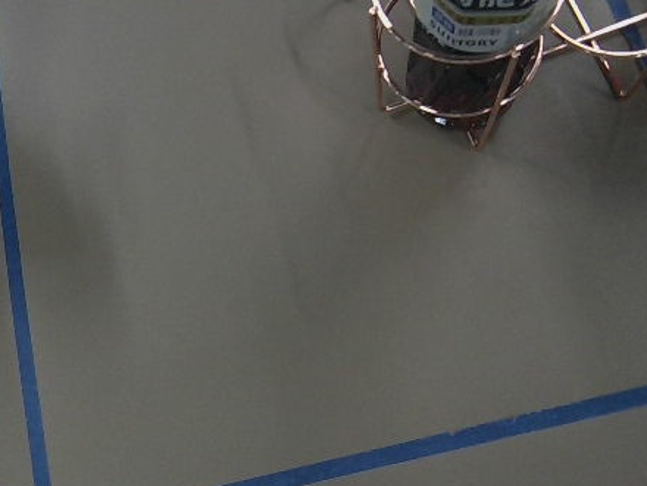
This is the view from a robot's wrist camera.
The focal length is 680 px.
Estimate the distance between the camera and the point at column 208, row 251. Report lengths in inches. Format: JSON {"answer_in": 16.3}
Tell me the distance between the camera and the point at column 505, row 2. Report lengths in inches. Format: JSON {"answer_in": 10.6}
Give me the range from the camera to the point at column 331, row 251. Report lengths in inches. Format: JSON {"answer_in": 15.9}
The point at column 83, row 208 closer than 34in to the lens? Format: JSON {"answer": true}
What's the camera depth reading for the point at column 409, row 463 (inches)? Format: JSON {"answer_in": 14.7}
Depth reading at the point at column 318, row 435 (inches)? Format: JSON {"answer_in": 15.0}
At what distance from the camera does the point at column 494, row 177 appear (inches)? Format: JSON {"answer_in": 15.9}
